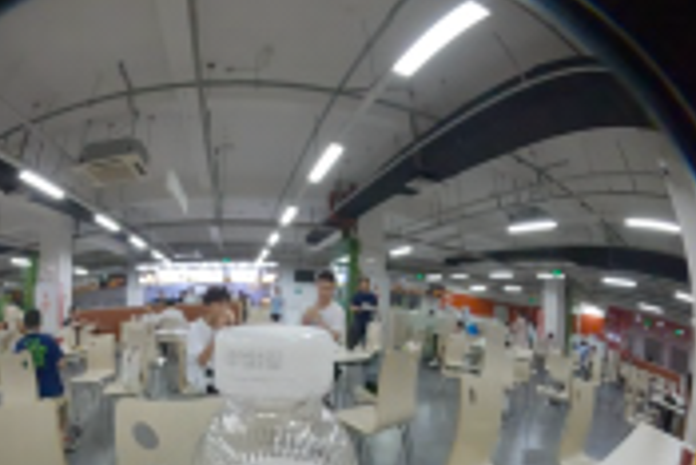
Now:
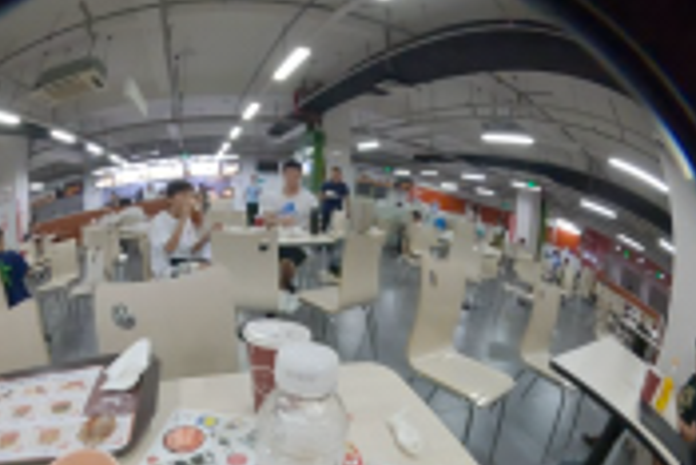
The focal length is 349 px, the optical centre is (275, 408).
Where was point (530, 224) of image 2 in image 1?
[557, 316]
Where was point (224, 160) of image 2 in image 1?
[263, 268]
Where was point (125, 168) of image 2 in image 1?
[167, 267]
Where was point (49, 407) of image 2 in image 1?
out of view
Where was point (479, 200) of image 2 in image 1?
[507, 299]
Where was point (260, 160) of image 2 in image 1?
[297, 270]
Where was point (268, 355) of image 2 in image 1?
out of view
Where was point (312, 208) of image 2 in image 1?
[348, 321]
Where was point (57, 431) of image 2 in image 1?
out of view
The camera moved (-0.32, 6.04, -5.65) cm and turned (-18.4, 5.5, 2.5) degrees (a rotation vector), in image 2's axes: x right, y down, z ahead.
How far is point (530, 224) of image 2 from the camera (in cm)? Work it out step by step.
Same point in image 1: (557, 316)
Lens distortion: too large to triangulate
Depth by eye ≈ 529.1 cm
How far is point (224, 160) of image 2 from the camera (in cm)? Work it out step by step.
Same point in image 1: (263, 268)
Lens distortion: too large to triangulate
Depth by eye ≈ 631.4 cm
